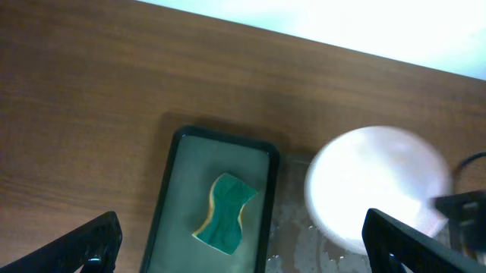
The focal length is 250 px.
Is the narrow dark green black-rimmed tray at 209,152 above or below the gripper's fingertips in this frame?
above

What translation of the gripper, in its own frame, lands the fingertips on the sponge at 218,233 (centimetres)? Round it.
left by 4 cm / down by 24 cm / forward by 21 cm

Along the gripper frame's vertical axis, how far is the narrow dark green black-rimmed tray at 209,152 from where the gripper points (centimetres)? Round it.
down by 15 cm

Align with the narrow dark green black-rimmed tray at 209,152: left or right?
left

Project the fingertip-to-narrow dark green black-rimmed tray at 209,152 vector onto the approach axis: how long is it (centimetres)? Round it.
approximately 32 cm

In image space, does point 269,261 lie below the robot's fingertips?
yes

